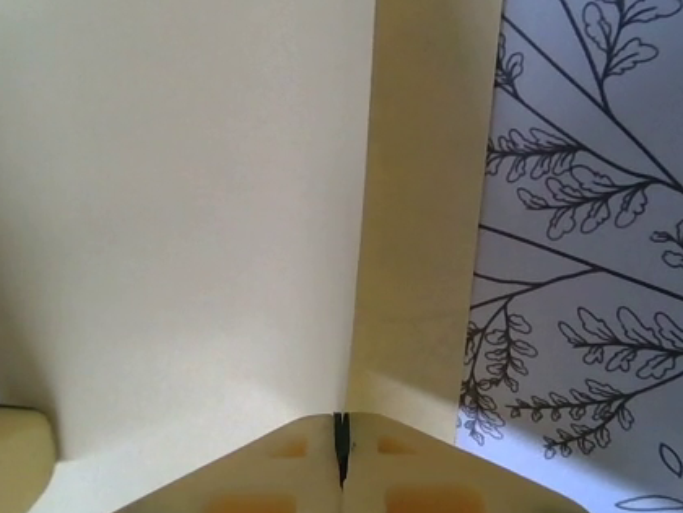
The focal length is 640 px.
what is distance of the surface at (x=389, y=199) to the camera
A: 9.7 cm B: 14.0 cm C: 6.7 cm D: 20.1 cm
A
I want to know how far the surface at (x=277, y=456) is from the camera.
A: 7.8 cm B: 5.1 cm C: 12.0 cm
A
Is the surface at (x=644, y=124) set back farther from the camera than the surface at (x=238, y=245)?
A: Yes B: No
B
Between the surface at (x=277, y=456) and the surface at (x=152, y=23), how far is it?
A: 3.7 cm B: 1.2 cm C: 6.4 cm D: 2.1 cm
C
Distance of the surface at (x=152, y=23) from the lens?
A: 21.9 cm B: 14.2 cm C: 9.2 cm D: 6.0 cm
C
I'd like to know the distance between the surface at (x=454, y=145) and the surface at (x=644, y=124).
A: 2.5 cm B: 1.1 cm
A
need distance the surface at (x=561, y=88) to the surface at (x=238, y=245)
A: 5.4 cm B: 1.2 cm C: 11.2 cm D: 2.6 cm
A
Looking at this photo, what's the depth of the surface at (x=561, y=88)?
A: 43.7 cm B: 24.7 cm C: 13.9 cm D: 7.9 cm
D
